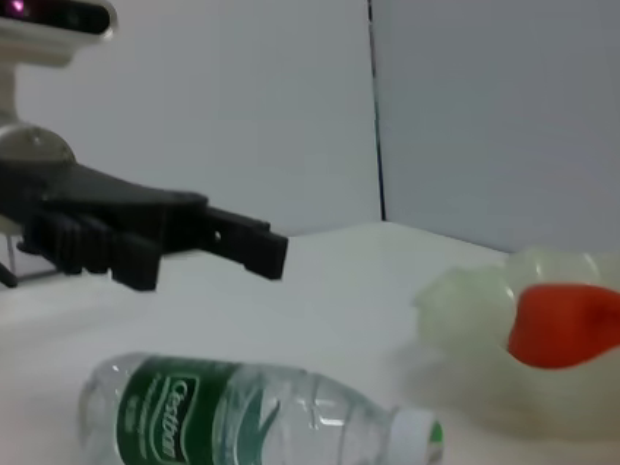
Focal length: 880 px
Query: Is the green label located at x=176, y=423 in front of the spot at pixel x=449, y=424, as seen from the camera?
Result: yep
